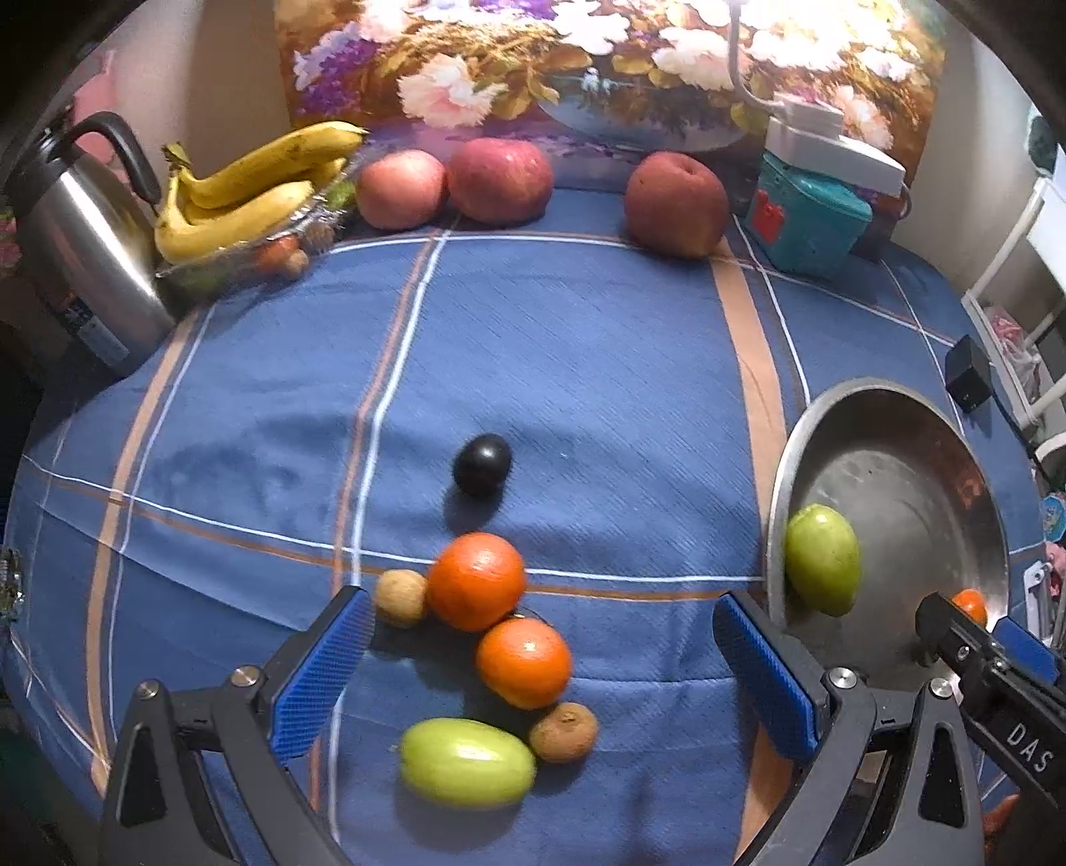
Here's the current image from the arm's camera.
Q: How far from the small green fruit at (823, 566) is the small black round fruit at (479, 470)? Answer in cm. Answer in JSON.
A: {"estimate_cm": 14.9}
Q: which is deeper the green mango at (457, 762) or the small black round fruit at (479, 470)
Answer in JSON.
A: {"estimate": "small black round fruit"}
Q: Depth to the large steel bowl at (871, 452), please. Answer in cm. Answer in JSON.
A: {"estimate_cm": 18.7}
